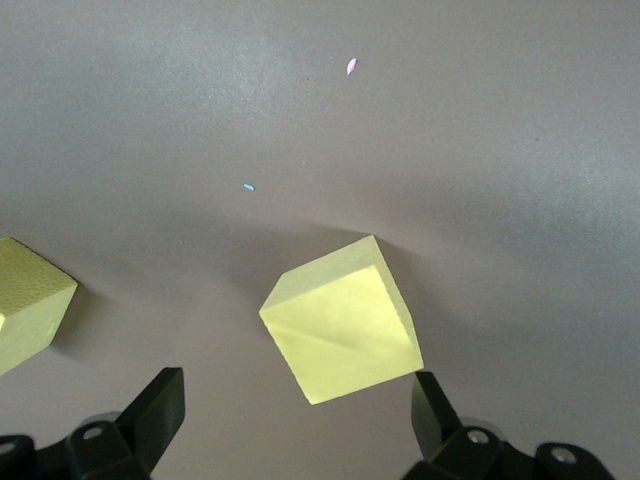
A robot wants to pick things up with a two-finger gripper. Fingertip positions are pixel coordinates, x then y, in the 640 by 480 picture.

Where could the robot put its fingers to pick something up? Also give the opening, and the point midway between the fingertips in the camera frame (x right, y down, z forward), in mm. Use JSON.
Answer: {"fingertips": [[261, 297], [403, 267]], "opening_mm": 84, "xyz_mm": [4, 22, 219]}

